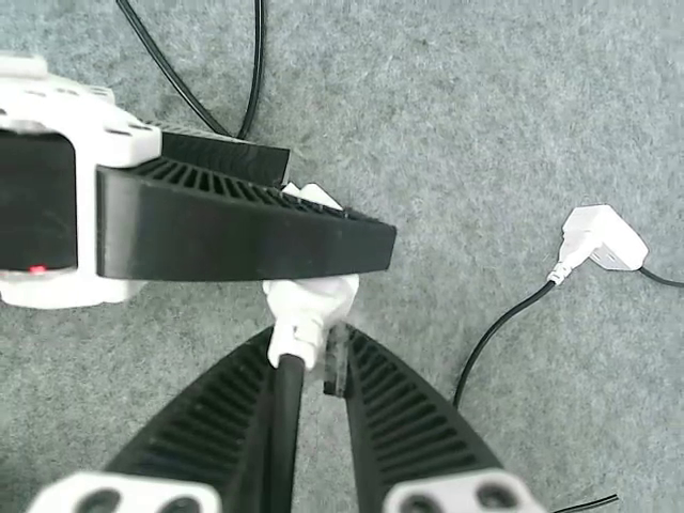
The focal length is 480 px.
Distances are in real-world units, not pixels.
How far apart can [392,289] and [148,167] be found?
21.5cm

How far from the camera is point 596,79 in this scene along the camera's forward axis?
1.110 ft

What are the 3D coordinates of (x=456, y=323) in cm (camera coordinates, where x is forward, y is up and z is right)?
(31.4, -4.3, 6.8)

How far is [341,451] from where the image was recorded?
0.295m

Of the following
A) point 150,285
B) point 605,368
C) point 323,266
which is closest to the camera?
point 323,266

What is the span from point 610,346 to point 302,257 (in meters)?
0.315

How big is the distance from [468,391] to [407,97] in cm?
19.4

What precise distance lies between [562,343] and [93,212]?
32.1cm

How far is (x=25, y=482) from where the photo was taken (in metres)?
0.249

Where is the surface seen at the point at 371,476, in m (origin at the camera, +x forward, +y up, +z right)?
(0.086, -0.039, 0.003)

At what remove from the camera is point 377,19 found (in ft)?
0.961

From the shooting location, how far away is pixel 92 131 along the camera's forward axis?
9.3cm

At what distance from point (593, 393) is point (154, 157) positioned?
1.131ft

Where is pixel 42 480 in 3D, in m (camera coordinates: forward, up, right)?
(0.251, -0.117, -0.162)

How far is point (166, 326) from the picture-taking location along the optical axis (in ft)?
0.870

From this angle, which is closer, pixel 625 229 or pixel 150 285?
pixel 150 285

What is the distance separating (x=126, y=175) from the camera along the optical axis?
0.304 feet

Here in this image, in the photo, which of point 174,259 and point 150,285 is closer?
point 174,259

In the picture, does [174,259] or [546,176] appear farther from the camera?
[546,176]

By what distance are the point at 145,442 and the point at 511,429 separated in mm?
297

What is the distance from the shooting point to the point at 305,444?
0.948ft

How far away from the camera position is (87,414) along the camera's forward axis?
0.256 metres

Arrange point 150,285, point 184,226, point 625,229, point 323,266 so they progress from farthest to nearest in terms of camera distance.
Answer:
point 625,229
point 150,285
point 323,266
point 184,226
